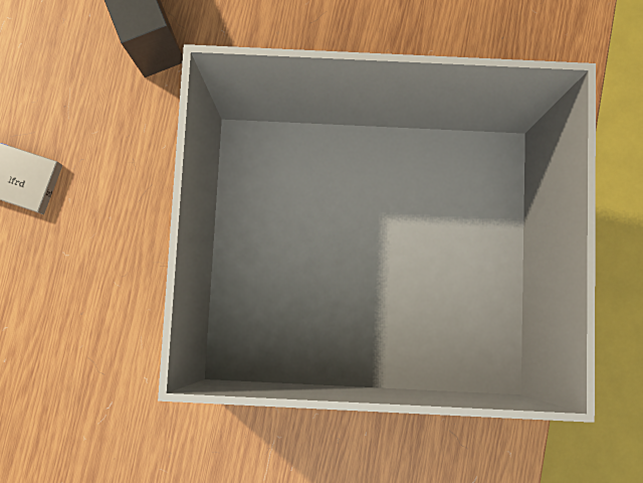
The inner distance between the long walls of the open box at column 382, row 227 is 26.6 cm.
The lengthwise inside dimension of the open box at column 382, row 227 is 31.4 cm.
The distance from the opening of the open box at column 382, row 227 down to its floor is 18.9 cm.
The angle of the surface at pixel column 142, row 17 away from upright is 90°.
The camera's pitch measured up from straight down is 7°.
